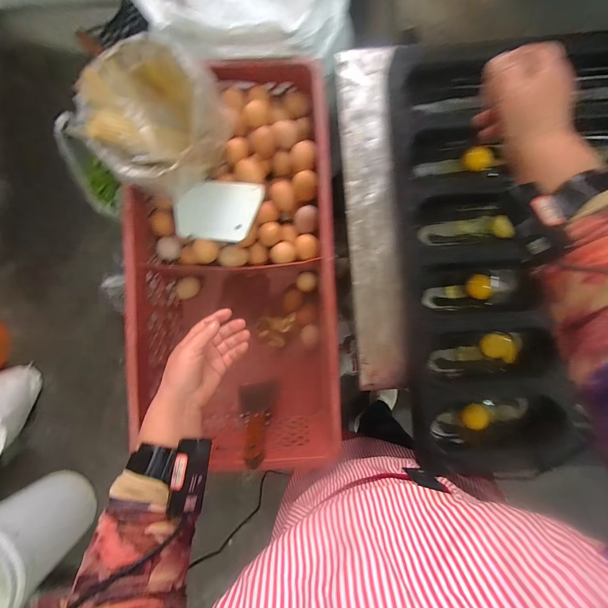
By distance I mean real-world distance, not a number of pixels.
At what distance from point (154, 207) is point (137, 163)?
0.11 meters

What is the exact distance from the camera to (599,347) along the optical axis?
0.23m

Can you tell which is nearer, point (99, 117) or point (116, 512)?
point (116, 512)

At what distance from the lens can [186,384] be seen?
348mm

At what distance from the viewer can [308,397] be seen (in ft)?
2.06

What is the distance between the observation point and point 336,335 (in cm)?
45.7

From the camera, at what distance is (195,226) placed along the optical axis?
1.580 feet

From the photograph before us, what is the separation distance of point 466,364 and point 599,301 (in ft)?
0.71

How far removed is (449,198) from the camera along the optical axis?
39.9 cm

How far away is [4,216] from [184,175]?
55.99 inches

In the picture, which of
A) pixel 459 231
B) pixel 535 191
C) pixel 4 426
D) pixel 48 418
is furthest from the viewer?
pixel 48 418

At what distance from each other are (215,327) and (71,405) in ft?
4.47

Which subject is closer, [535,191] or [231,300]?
[535,191]

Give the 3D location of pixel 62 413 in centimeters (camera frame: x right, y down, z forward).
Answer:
(-105.2, 47.6, 125.8)

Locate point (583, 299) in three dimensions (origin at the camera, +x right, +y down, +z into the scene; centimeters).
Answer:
(23.3, -0.4, 24.0)

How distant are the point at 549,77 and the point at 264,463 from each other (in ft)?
1.89

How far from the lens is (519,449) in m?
0.42

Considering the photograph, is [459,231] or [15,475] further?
[15,475]

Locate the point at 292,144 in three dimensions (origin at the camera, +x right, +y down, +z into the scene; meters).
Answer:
(-0.021, -0.280, 0.506)

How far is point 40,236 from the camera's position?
4.377 feet

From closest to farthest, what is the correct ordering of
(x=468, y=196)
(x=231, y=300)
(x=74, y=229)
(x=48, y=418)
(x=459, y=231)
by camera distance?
(x=468, y=196)
(x=459, y=231)
(x=231, y=300)
(x=48, y=418)
(x=74, y=229)

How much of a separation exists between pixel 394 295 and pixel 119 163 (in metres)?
0.44

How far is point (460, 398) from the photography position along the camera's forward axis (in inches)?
16.63
